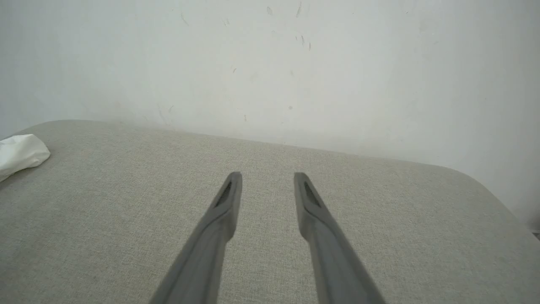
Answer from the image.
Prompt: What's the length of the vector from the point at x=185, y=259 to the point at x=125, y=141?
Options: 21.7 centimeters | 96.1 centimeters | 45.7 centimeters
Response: 45.7 centimeters

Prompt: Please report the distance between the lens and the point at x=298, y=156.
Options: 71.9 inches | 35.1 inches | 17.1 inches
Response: 17.1 inches

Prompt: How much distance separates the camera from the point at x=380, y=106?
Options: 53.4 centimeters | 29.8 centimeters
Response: 53.4 centimeters

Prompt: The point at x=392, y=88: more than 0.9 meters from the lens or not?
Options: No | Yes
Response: No

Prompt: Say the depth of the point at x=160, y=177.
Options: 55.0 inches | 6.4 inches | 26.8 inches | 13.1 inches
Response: 13.1 inches

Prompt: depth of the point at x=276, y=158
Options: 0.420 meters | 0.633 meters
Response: 0.420 meters

